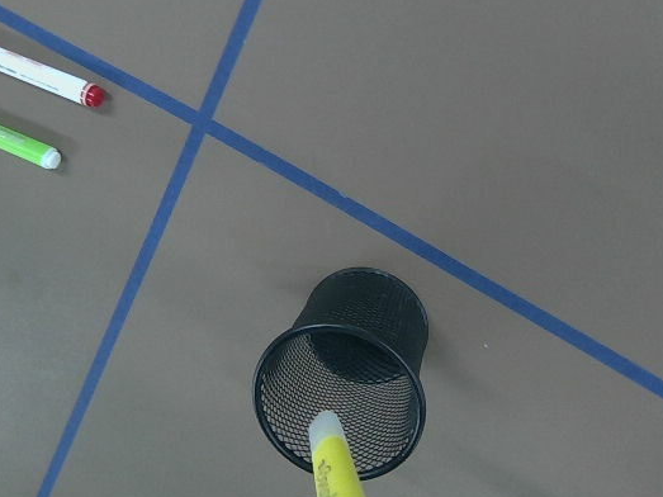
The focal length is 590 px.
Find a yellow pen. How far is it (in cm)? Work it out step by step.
Position in the image: (337, 483)
Edge pixels: (314, 477), (354, 464)
Apparent span = sqrt((354 - 314)**2 + (477 - 464)**2) = 42 px
Physical span ~ 1.4 cm
Depth = focal length * physical span / apparent span = 590 * 1.4 / 42 = 19.7 cm
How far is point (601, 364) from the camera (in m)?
0.36
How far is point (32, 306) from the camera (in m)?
0.45
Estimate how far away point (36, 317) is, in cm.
44.9
